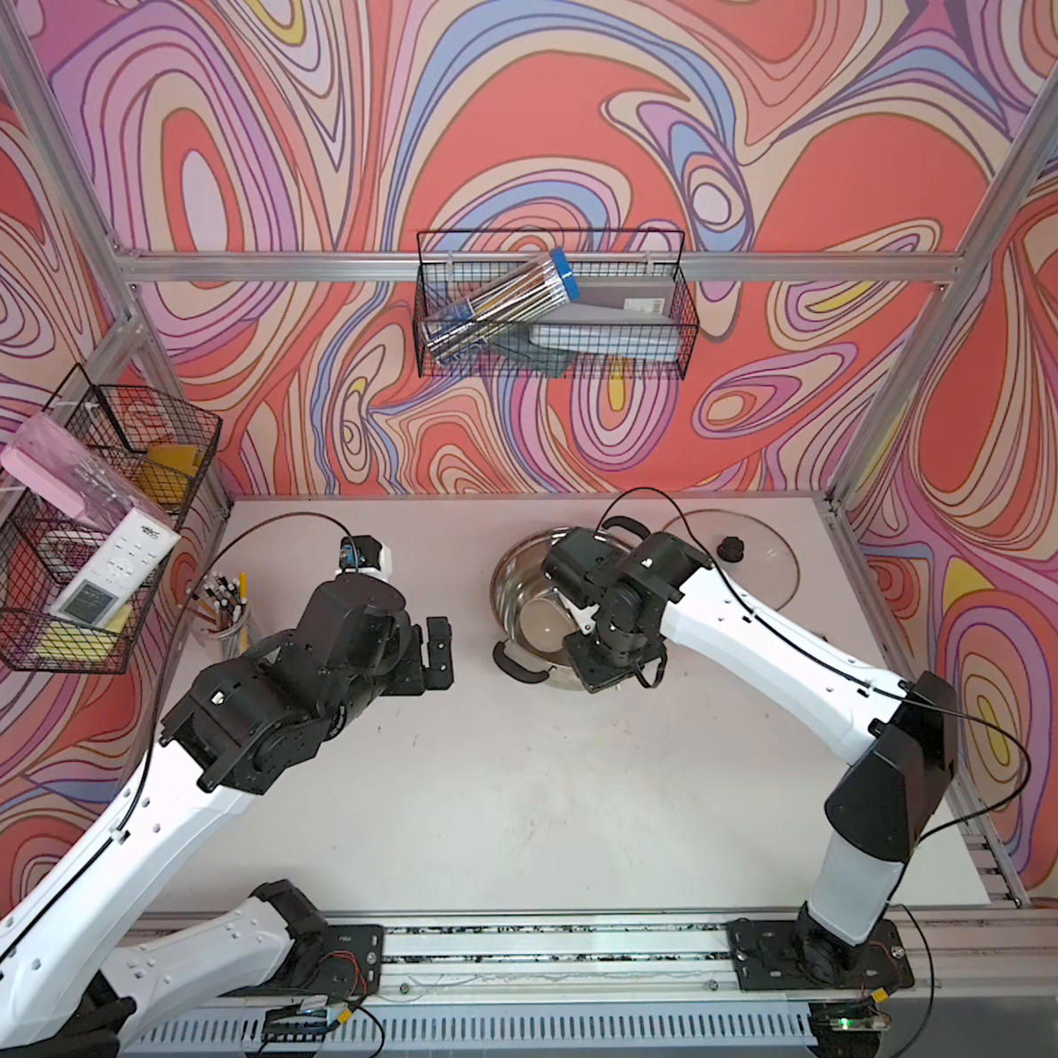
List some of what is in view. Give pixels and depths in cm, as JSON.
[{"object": "aluminium rail front", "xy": [1013, 952], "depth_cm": 77.2}, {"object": "yellow sticky notes pad", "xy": [71, 641], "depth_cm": 66.0}, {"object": "pink box in basket", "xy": [61, 465], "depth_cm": 72.0}, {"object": "white calculator device", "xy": [111, 575], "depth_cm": 69.8}, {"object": "tube of pencils blue cap", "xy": [515, 300], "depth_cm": 80.0}, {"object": "yellow object in basket", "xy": [165, 475], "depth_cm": 79.5}]
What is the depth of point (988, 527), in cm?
88.4
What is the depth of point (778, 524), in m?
1.196
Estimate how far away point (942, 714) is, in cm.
46.0
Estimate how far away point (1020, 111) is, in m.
0.786
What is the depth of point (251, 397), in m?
1.092
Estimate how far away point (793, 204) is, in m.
0.876
